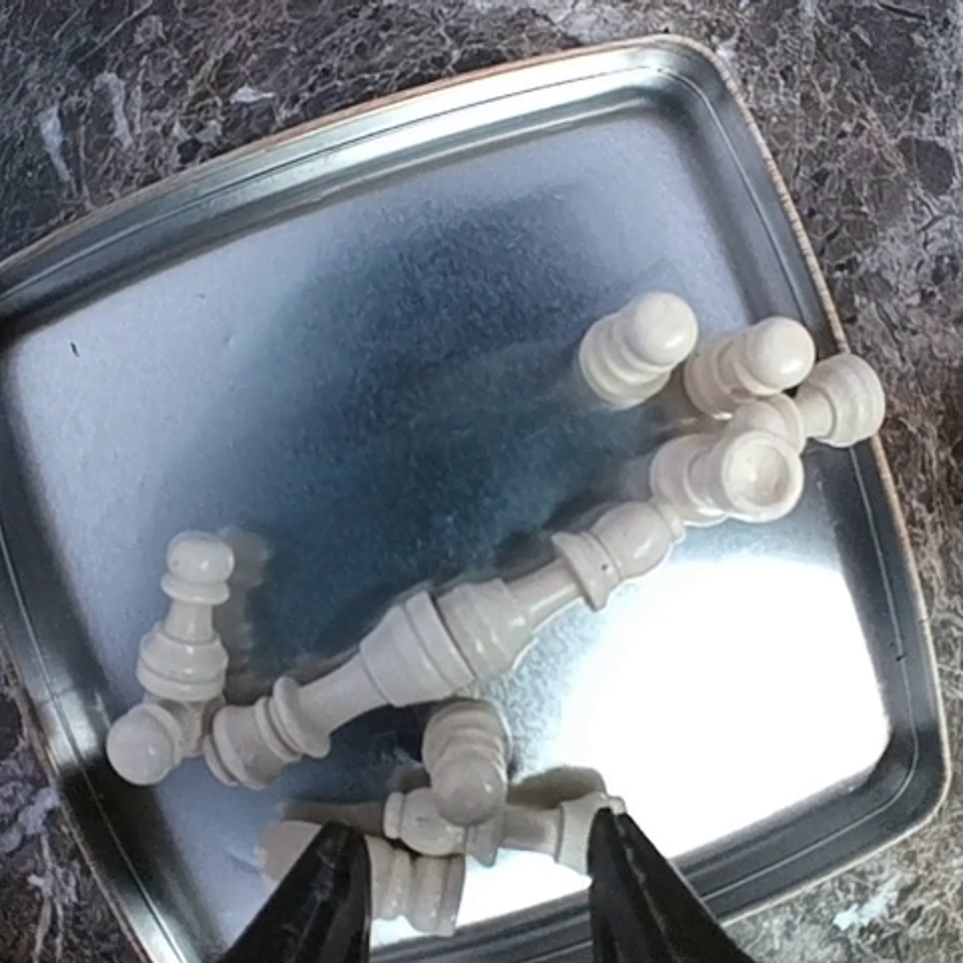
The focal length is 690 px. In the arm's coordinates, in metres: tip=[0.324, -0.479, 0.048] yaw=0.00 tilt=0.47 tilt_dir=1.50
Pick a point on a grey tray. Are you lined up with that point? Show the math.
Grey tray: at (342, 342)
Where the gripper would land: (477, 819)
Error right in the picture ≈ -0.023 m
Error up in the picture ≈ 0.082 m
Picture right, in the arm's axes = (cos(yaw), sin(yaw)) = (cos(0.00), sin(0.00)) = (1.000, 0.000)
Picture up, in the arm's axes = (-sin(yaw), cos(yaw)) = (0.000, 1.000)
Move = error right × picture right + error up × picture up = -0.023 × (1.000, 0.000) + 0.082 × (0.000, 1.000) = (-0.023, 0.082) m
Goal = tip + move = (0.324, -0.479) + (-0.023, 0.082) = (0.301, -0.397) m
Distance to move = √((-0.023)² + 0.082²) = 0.085 m
Lined up (within 0.02 m)? 0.085 ≥ 0.02, so no
